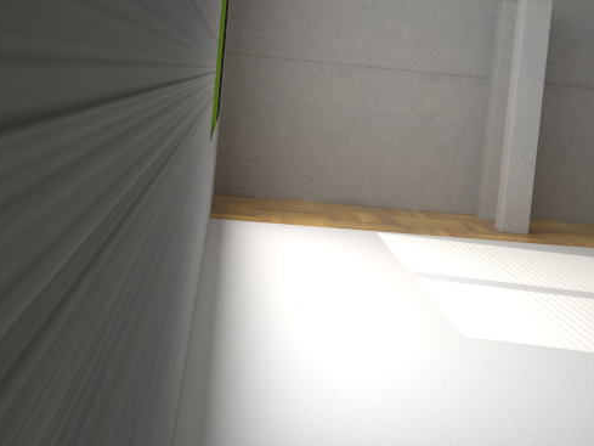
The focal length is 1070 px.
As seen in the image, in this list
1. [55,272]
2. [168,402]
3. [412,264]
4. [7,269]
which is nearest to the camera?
[7,269]

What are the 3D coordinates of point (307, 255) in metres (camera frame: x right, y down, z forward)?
(0.06, 0.18, 5.92)

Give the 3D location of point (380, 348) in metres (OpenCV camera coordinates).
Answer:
(0.31, 0.46, 4.04)

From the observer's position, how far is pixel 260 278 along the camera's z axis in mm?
5158

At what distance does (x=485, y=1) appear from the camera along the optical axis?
8.29 m

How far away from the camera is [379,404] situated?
335 cm

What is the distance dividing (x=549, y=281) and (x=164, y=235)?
457 centimetres

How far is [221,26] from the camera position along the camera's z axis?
5.64m

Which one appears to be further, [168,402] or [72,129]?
[168,402]

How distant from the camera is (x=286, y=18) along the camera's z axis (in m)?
8.22

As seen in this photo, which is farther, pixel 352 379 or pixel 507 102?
pixel 507 102

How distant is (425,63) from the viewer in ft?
27.3

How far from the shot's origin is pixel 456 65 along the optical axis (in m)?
8.35

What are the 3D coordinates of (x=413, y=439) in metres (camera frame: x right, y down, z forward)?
(0.33, 0.60, 3.05)

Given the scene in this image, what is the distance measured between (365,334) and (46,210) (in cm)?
380

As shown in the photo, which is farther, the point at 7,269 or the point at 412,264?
the point at 412,264

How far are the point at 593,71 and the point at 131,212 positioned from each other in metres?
8.01

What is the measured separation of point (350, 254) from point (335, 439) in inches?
122

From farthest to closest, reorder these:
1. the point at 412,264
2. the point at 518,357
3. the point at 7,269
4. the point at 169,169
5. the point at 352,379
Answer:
the point at 412,264, the point at 518,357, the point at 352,379, the point at 169,169, the point at 7,269

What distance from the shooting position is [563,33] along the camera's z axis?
8.36 m

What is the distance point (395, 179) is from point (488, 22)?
1.44 meters

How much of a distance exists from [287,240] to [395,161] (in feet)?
7.43

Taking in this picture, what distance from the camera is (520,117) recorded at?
7475mm
